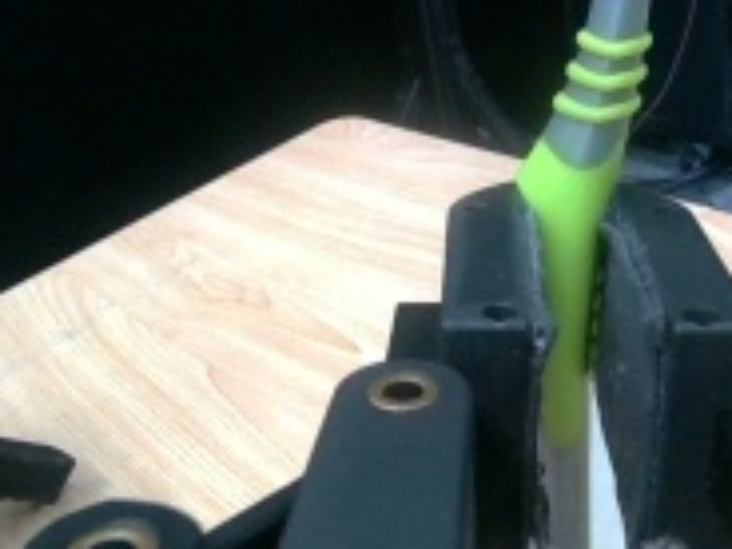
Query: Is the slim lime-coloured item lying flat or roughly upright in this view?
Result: It is roughly upright, with its top leaning slightly to the right.
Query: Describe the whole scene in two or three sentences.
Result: A black robotic gripper holds a slim lime-green and grey item, which looks like a toothbrush handle, between its padded jaws. Behind it is a light wood-grain tabletop with a rounded corner. The background is mostly dark.
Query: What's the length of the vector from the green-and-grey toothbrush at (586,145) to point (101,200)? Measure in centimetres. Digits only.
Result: 116.0
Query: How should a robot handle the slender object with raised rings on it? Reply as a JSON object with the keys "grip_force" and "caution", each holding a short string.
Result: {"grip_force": "gentle but firm", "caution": "keep it from twisting or slipping between the jaws"}
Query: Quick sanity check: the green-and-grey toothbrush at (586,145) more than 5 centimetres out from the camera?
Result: yes
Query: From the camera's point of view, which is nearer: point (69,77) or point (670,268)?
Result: point (670,268)
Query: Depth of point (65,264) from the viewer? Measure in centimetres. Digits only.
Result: 57.3
